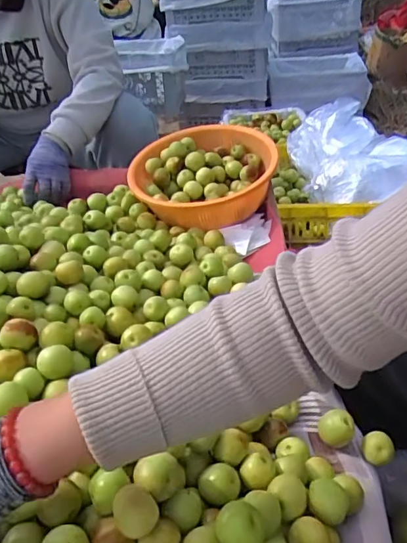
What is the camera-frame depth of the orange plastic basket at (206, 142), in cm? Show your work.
Edge pixels: (127, 173), (275, 173)
Physical span parallel to the image plane: about 27.8 cm
Apparent span = 275 - 127 = 148 px
Focal length: about 500 px
Depth = focal length * physical span / apparent span = 500 * 27.8 / 148 = 93.9 cm
